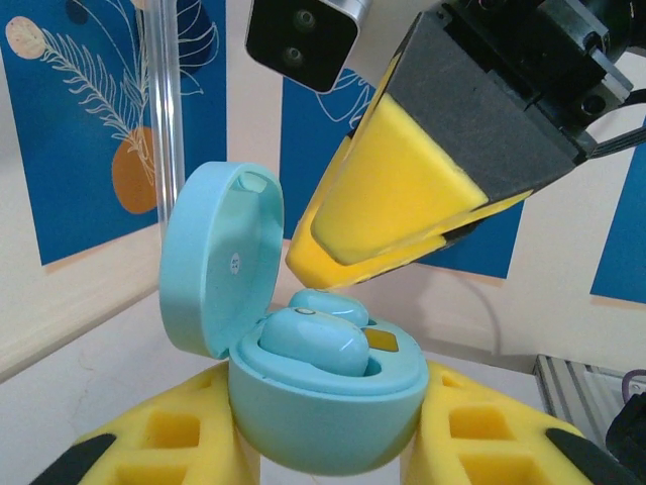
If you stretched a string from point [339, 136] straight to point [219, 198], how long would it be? Roughly 24.5 inches.
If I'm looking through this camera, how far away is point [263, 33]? It's about 6.2 inches away.
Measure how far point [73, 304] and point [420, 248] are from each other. approx 26.8 inches
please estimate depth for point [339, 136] Its depth is about 26.8 inches.
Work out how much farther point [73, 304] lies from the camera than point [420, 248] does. Point [73, 304] is farther by 19.8 inches.
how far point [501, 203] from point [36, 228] About 25.8 inches, straight-line.
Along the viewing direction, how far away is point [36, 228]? Its depth is about 22.3 inches.
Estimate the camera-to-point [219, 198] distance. Approximately 3.3 inches.
